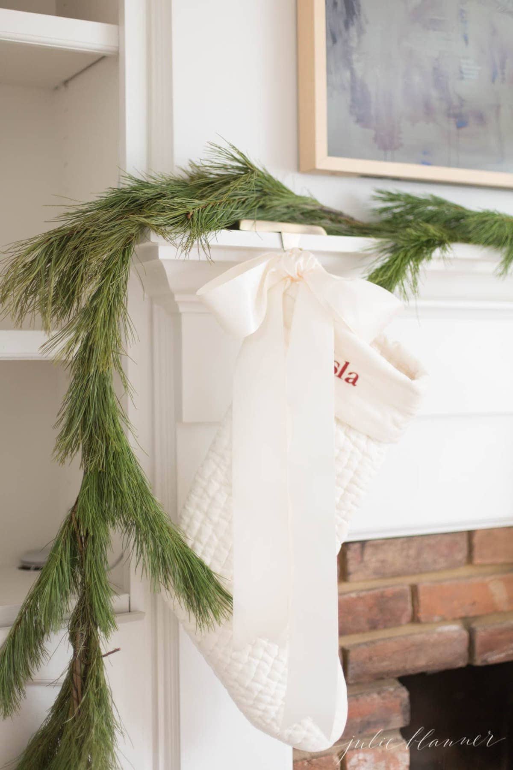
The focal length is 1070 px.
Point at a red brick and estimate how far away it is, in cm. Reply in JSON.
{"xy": [404, 555], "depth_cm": 135.1}
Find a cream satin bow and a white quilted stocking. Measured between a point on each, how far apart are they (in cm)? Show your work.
Cream satin bow: pixel (290, 460), depth ~ 108.5 cm
White quilted stocking: pixel (359, 454), depth ~ 112.6 cm
Gap in the image plane ~ 7.4 cm
Depth gap = 112.6 - 108.5 = 4.1 cm
Straight-line distance = sqrt(gap in the image plane**2 + depth gap**2) = sqrt(7.4**2 + 4.1**2) = 8.5 cm
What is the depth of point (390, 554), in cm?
134.4
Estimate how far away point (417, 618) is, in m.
1.365
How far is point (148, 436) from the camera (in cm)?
121.0
